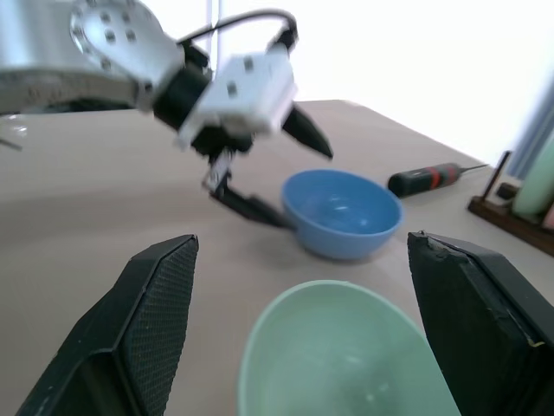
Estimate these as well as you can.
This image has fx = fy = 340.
Input: Taking the point at (x=363, y=298) as the reference, how far behind it is the point at (x=546, y=265) in depth? Reply in plain English.
Output: 19.5 cm, approximately.
Input: How far is the point at (x=363, y=298) to the point at (x=546, y=265)? Reply in plain English.
Output: 33.8 cm or so.
Input: Looking at this photo, what's the depth of the point at (x=305, y=248)? Reply in plain English.
Output: Close to 36.7 cm.
Input: depth from camera for the point at (x=402, y=191)
Reply in plain English.
Output: That's 49.1 cm.
Input: Say the depth of the point at (x=279, y=99). Reply in plain English.
Output: Depth: 21.1 cm.
